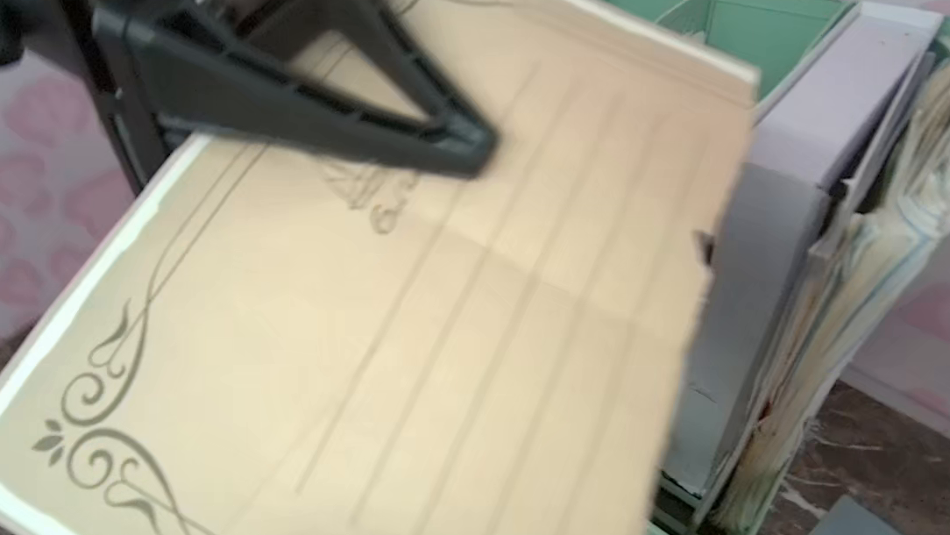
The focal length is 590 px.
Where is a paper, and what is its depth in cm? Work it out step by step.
Location: (327, 417)
Opposite edges: (165, 167), (656, 476)
Size in the image = sqrt((656 - 165)**2 + (476 - 167)**2) = 580 px
Physical size ~ 12.9 cm
Depth = focal length * physical size / size in the image = 590 * 12.9 / 580 = 13.1 cm
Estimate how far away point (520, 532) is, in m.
0.12
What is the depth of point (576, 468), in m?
0.12
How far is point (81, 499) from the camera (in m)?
0.12
